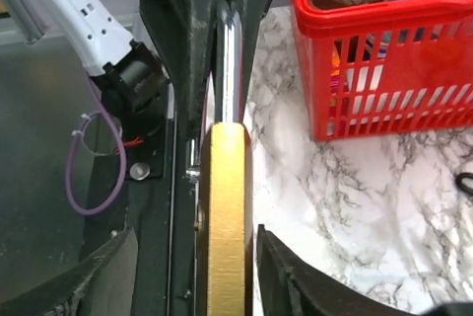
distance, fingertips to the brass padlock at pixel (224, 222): 0.06 m
